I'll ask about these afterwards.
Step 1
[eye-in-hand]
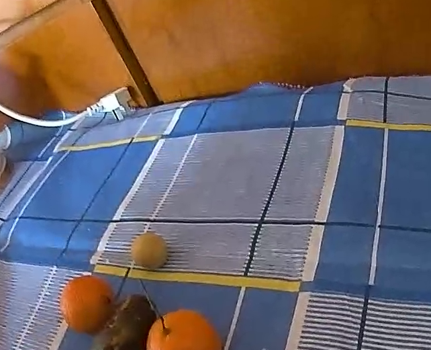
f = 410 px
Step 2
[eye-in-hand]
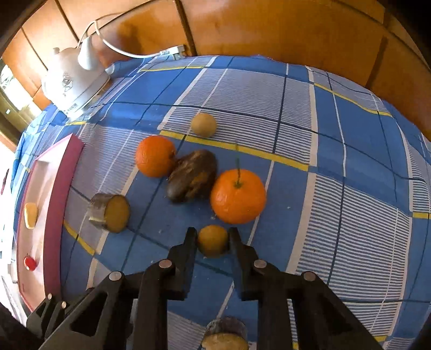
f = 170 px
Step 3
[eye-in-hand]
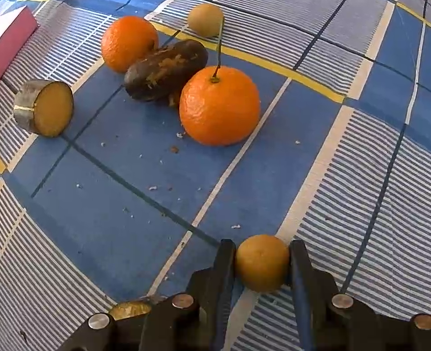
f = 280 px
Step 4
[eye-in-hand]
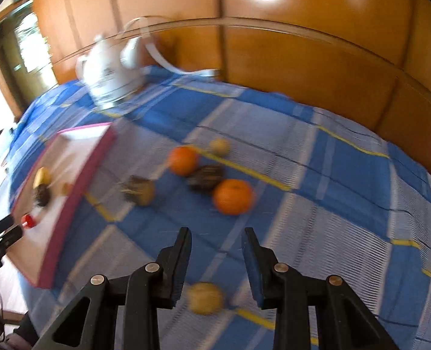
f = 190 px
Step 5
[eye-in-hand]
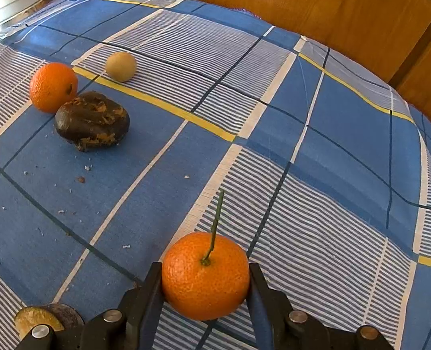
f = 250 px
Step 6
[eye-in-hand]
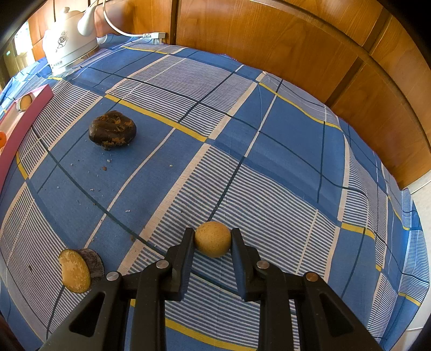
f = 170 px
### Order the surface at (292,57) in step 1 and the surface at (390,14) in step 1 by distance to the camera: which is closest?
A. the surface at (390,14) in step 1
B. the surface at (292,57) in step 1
A

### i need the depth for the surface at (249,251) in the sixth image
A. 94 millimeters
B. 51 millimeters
A

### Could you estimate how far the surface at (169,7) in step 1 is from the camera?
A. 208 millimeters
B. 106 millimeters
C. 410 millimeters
C

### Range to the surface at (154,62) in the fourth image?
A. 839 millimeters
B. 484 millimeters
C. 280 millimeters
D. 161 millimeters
B

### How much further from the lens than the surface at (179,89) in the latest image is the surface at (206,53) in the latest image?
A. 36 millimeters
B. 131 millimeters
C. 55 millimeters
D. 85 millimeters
C

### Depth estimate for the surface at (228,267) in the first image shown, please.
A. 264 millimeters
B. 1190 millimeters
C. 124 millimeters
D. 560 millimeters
A

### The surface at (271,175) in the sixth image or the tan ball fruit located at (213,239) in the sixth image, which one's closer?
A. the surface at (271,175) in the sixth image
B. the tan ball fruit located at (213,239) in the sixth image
B

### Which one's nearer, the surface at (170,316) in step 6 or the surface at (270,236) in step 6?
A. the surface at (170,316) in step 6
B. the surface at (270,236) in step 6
A

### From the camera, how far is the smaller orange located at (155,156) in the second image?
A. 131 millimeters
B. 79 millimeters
A

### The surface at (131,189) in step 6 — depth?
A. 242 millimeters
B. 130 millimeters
B

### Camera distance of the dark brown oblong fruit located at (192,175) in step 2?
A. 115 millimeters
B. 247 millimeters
A

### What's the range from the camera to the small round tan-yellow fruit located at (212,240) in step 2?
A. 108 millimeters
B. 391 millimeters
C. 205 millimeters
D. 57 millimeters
A

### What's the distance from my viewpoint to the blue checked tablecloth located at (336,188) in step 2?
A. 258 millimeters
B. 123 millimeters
B

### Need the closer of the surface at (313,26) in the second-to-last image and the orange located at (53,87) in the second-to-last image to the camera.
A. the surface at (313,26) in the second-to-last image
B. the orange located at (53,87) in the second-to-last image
B

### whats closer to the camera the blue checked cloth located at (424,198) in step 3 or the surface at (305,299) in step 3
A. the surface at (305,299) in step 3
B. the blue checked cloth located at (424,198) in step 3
A

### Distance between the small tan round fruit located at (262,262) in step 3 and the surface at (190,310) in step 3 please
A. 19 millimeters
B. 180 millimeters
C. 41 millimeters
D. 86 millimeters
C

